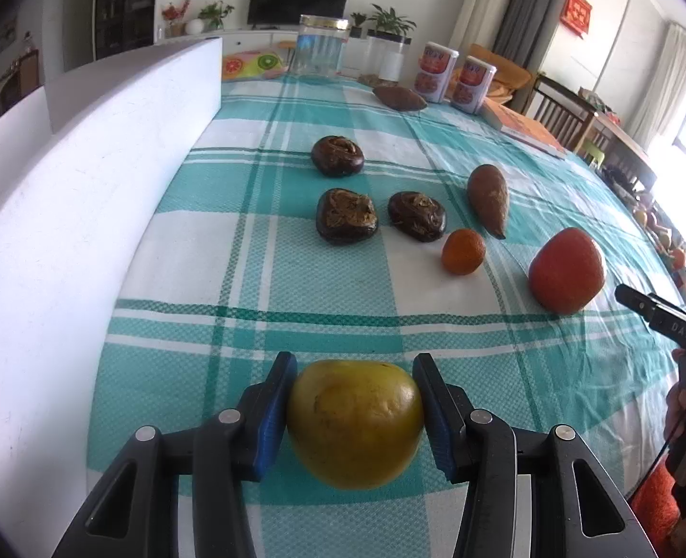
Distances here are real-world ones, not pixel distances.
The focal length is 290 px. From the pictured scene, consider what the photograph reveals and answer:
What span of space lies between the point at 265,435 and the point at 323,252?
0.130 m

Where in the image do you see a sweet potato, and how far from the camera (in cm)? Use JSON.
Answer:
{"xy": [487, 199], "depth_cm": 22.4}

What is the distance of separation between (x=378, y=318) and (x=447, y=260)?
65 mm

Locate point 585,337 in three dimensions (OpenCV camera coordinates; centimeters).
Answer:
(20.0, 4.8, 18.0)

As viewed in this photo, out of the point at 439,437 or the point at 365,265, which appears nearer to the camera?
the point at 439,437

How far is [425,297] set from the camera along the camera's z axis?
177mm

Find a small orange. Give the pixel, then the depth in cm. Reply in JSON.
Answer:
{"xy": [463, 251], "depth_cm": 17.9}

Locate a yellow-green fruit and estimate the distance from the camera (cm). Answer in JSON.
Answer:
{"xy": [354, 423], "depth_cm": 8.0}

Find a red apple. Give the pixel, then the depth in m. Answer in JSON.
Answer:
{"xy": [566, 270], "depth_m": 0.158}

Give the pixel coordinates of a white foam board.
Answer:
(70, 215)

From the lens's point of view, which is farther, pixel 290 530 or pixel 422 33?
pixel 422 33

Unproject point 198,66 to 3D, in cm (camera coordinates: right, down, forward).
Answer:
(-13.8, -20.0, 20.0)

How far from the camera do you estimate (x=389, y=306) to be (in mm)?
169

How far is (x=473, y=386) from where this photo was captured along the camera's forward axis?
14.2 centimetres

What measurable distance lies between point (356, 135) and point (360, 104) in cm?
11.8

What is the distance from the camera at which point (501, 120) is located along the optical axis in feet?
1.471

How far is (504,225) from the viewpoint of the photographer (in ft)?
0.706

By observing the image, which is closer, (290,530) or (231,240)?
(290,530)

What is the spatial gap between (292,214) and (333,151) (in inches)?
2.75

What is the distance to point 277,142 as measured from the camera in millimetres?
266

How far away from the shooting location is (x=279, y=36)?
74.16 inches

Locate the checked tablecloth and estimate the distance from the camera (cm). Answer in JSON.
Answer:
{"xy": [242, 263], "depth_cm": 17.0}

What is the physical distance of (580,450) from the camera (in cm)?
5.0
